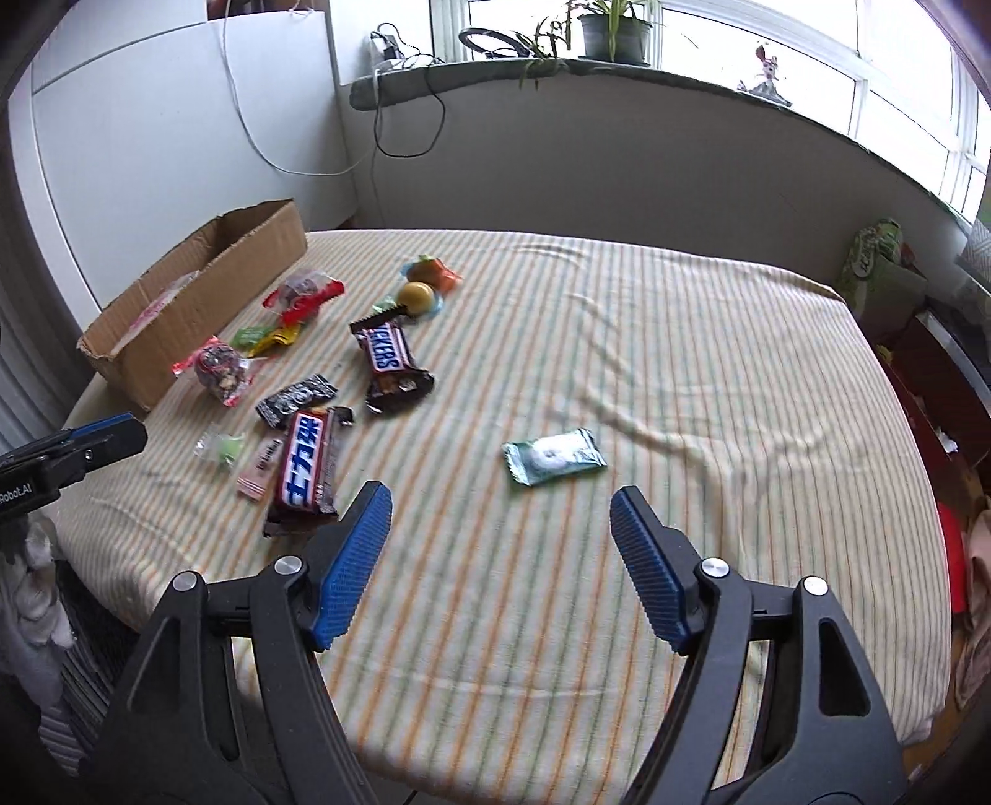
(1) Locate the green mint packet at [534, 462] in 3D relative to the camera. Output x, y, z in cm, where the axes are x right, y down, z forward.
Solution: 1.7, 3.4, 17.8
